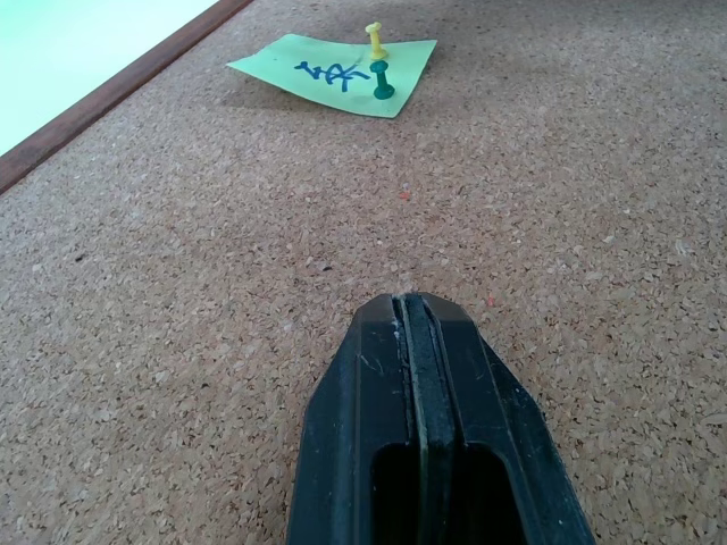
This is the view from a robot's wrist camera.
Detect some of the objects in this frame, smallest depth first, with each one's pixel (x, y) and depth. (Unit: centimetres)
green push pin: [384, 91]; 17.2 cm
green sticky note: [339, 76]; 18.4 cm
yellow push pin: [378, 52]; 18.8 cm

